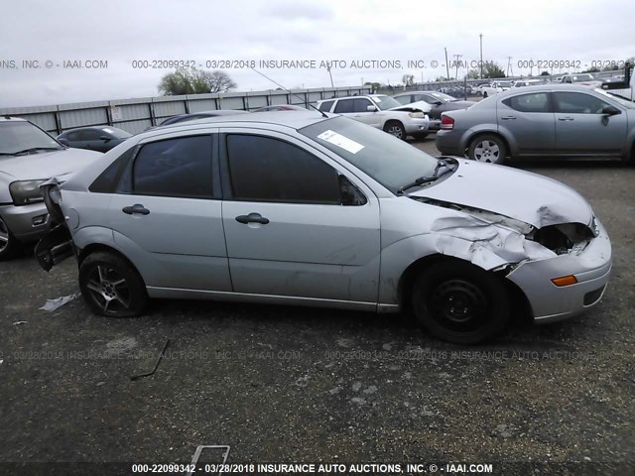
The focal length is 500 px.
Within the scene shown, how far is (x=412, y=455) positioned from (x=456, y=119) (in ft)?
25.9

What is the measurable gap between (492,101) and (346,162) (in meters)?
6.68

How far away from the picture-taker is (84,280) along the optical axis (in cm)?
421

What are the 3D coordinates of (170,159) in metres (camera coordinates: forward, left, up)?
(3.87, 1.13, 0.60)

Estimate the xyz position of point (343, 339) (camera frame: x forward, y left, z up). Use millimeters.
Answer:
(3566, -186, -719)

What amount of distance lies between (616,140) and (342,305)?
7105 mm

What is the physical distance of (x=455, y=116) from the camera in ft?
30.8

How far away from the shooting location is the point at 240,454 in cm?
257

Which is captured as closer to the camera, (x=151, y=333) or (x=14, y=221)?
(x=151, y=333)

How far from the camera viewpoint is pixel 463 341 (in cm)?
330

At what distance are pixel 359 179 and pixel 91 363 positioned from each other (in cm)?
229

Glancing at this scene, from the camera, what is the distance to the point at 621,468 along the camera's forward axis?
2277mm

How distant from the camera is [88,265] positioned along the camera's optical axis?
4125mm

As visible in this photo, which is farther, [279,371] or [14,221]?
[14,221]

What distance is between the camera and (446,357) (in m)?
3.24

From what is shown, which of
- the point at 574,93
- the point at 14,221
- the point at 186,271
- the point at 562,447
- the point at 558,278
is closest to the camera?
the point at 562,447

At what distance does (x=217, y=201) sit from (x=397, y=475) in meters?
2.17

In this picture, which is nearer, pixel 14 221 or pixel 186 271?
pixel 186 271

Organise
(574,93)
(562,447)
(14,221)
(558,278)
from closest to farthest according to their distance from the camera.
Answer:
(562,447) < (558,278) < (14,221) < (574,93)

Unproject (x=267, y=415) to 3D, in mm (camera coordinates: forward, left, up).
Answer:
(2852, 283, -1001)

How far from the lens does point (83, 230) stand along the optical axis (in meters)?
4.08

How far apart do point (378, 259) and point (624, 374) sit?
1.57 m

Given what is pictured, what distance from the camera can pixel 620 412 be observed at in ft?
8.61
